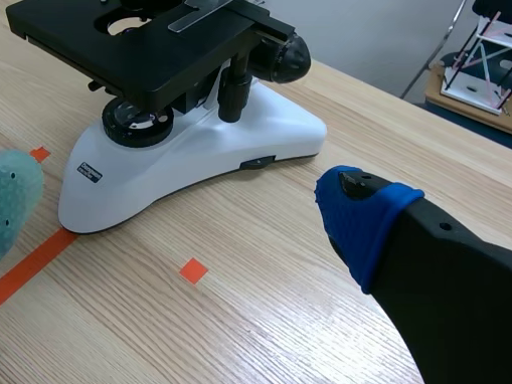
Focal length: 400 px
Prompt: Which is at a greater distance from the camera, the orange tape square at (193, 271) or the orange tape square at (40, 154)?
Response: the orange tape square at (40, 154)

